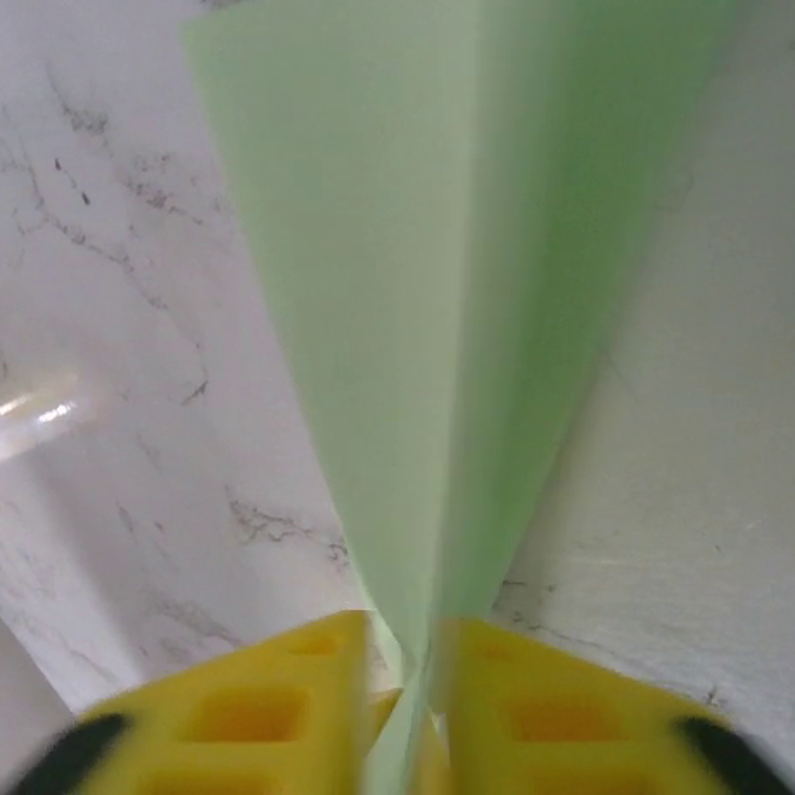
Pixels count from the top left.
Straight-line range from the fingertips to the green paper near (445, 137): 0.068 metres.
